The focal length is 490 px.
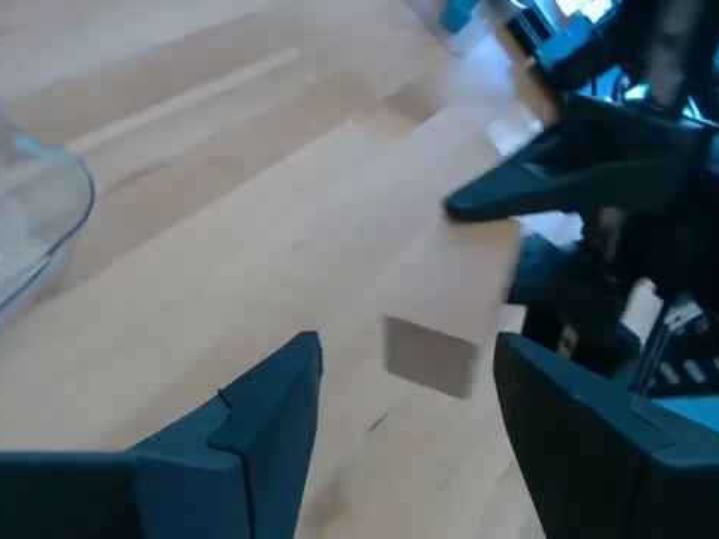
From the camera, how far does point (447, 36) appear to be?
64.2 cm

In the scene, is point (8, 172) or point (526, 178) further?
point (8, 172)

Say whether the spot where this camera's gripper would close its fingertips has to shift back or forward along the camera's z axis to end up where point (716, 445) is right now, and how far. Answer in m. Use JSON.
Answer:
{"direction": "back", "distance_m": 0.049}

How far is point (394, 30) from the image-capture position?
23.40 inches

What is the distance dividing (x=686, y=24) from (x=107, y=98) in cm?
38.6

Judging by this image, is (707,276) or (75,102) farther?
(75,102)

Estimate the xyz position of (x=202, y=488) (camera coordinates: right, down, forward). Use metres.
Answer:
(-0.015, 0.021, 0.047)

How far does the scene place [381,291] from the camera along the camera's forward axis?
47.1cm

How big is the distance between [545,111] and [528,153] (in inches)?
23.49

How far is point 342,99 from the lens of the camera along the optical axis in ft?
1.693

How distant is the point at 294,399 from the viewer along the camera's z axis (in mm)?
79

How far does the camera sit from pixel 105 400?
0.325m

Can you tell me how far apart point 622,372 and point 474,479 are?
28.1 cm

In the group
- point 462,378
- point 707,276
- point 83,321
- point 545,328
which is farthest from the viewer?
point 83,321

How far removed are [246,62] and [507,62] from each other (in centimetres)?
41.3

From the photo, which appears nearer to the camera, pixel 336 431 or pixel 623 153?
pixel 623 153

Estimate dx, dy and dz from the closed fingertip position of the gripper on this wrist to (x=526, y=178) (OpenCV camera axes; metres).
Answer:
(0.053, -0.054, 0.071)

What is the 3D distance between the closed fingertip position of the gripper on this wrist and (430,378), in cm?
4.3

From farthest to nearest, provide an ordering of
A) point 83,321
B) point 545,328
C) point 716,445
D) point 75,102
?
point 75,102 → point 83,321 → point 545,328 → point 716,445

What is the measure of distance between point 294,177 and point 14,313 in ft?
0.813

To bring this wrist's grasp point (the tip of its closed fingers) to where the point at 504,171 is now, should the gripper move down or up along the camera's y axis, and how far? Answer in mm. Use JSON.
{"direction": "up", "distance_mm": 58}

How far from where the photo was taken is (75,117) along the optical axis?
1.211 feet

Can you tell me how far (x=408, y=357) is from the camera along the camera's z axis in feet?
0.487

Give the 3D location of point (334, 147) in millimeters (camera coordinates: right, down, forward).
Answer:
(-25, -123, 492)

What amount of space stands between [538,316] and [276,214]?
25.3 cm

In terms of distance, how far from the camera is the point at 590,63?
2.223ft

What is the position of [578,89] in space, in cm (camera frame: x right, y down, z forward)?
(32.0, -26.4, 70.9)
